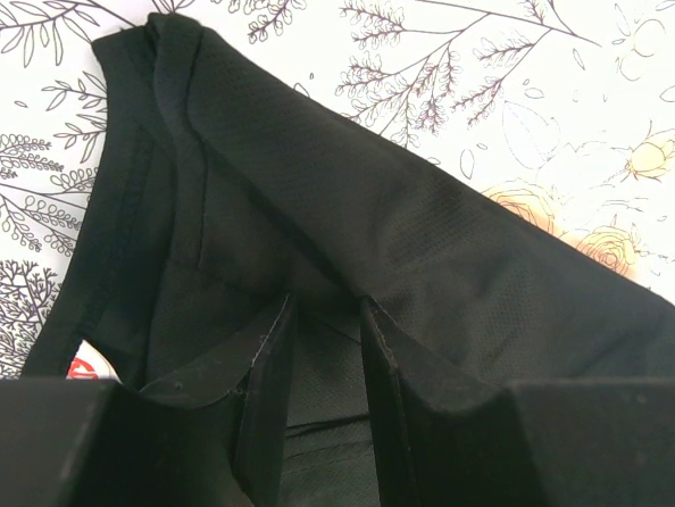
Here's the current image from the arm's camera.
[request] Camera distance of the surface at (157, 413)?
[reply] The depth is 4.1 centimetres.
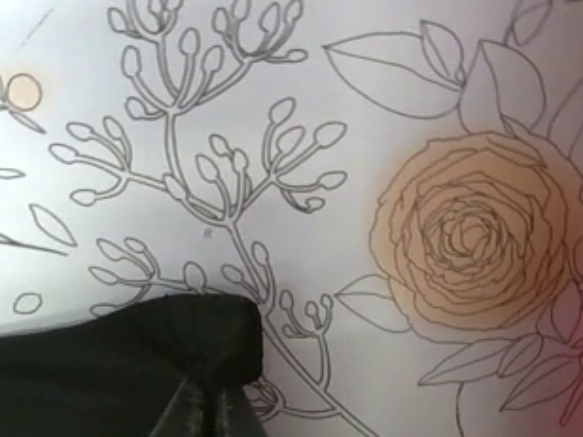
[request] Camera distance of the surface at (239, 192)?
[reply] The depth is 14.2 centimetres.
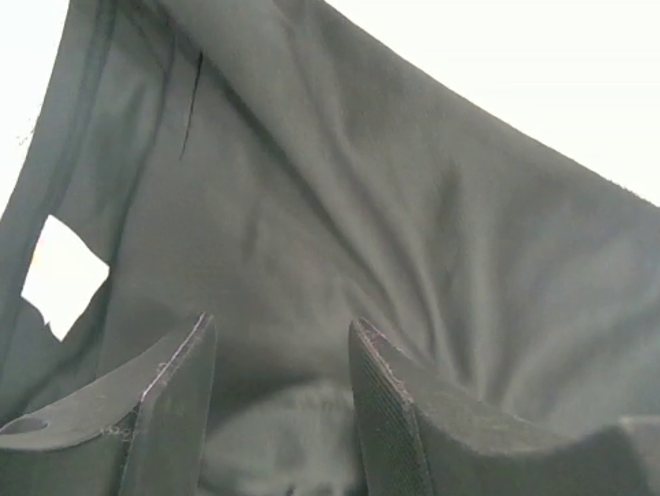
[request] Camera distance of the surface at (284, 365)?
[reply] The depth is 16.5 centimetres.
